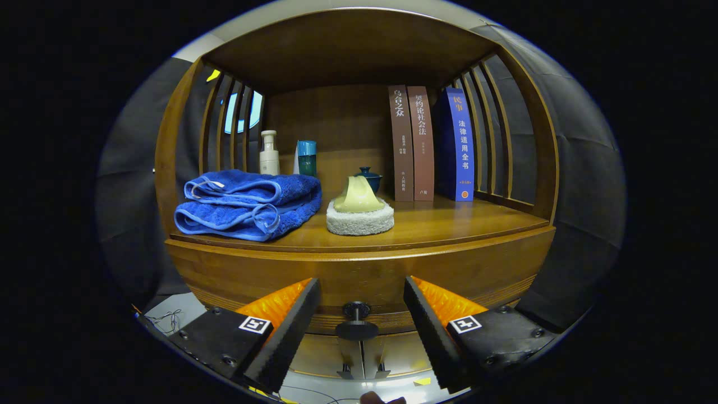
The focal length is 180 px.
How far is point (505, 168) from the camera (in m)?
0.241
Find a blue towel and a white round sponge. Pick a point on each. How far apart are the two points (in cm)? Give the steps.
Blue towel: pixel (248, 205), depth: about 15.9 cm
White round sponge: pixel (362, 223), depth: about 17.6 cm
Gap in the image plane: about 11.7 cm
Depth gap = 17.6 - 15.9 = 1.7 cm
Straight-line distance = sqrt(gap in the image plane^2 + depth gap^2) = sqrt(11.7^2 + 1.7^2) = 11.8 cm
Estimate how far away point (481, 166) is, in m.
0.323
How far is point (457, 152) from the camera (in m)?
0.291
